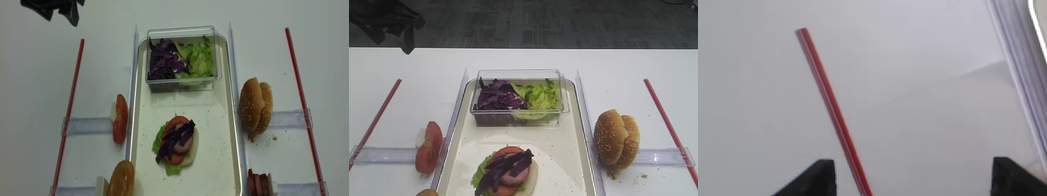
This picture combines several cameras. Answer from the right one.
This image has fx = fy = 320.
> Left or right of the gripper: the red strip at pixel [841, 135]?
left
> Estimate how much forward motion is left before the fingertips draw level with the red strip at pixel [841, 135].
0.17 meters
